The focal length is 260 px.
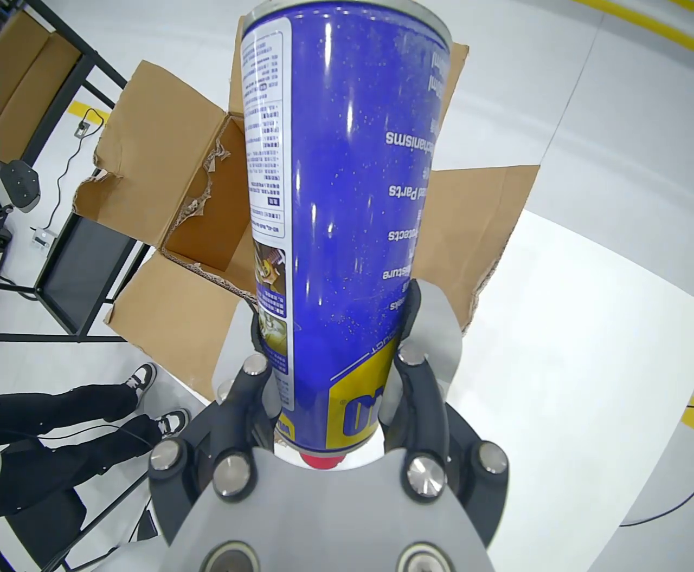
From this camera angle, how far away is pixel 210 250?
470 mm

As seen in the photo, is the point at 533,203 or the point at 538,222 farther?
the point at 533,203

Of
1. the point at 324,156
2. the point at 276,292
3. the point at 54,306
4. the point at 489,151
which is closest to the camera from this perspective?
the point at 324,156

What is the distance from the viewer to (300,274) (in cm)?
7.7

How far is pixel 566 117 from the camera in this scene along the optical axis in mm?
1023

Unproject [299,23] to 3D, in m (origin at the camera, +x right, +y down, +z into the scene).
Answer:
(-0.010, -0.060, 0.056)

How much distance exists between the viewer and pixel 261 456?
0.062 metres

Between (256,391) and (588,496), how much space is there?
0.545 m

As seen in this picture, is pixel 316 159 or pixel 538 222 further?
pixel 538 222

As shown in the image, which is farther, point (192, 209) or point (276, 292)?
point (192, 209)

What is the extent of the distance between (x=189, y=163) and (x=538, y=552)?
0.765 m

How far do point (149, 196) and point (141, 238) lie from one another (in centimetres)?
6.0

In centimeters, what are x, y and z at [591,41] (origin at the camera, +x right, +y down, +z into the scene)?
(119.4, -116.3, 106.0)

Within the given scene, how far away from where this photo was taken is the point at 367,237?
7.3 centimetres

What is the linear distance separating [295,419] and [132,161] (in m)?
0.410

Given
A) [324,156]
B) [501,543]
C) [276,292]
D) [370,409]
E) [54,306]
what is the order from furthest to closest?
[54,306], [501,543], [370,409], [276,292], [324,156]

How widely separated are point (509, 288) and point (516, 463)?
262mm

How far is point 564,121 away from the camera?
1.019 m

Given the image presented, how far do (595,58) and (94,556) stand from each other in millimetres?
3243

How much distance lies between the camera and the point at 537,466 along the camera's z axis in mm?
370

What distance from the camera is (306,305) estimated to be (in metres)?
0.080

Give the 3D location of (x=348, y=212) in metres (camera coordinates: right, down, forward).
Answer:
(0.002, -0.019, 0.069)

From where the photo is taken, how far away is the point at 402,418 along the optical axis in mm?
78
